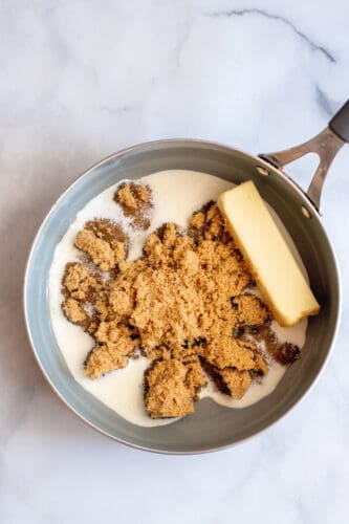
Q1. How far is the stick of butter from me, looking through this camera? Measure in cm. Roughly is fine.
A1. 80

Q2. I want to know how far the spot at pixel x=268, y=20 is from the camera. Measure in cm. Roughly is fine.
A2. 85

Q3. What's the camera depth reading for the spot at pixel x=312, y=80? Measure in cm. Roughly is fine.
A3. 85

